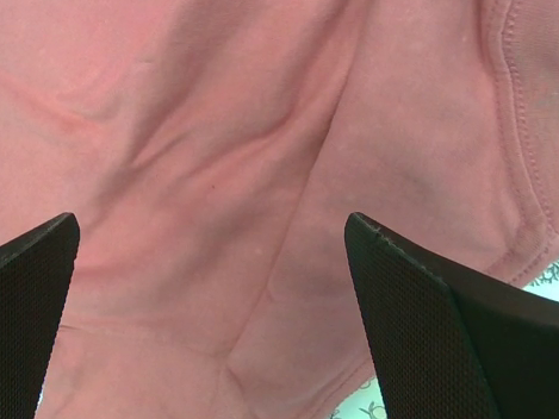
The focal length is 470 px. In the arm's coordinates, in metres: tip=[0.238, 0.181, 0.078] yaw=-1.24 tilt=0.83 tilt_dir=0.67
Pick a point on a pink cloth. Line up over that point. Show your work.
Pink cloth: at (218, 63)
Where the gripper would land: (263, 191)
Error right in the picture: about -0.021 m
Error up in the picture: about 0.057 m
Picture right, in the arm's axes = (cos(yaw), sin(yaw)) = (cos(-1.24), sin(-1.24)) = (0.325, -0.946)
Picture up, in the arm's axes = (-sin(yaw), cos(yaw)) = (0.946, 0.325)
Move = error right * picture right + error up * picture up = -0.021 * (0.325, -0.946) + 0.057 * (0.946, 0.325) = (0.047, 0.038) m
Target = tip + move = (0.238, 0.181) + (0.047, 0.038) = (0.285, 0.219) m
Length of the move = sqrt(0.047^2 + 0.038^2) = 0.060 m
Lined up to begin with (within 0.02 m)? 0.060 >= 0.02, so no
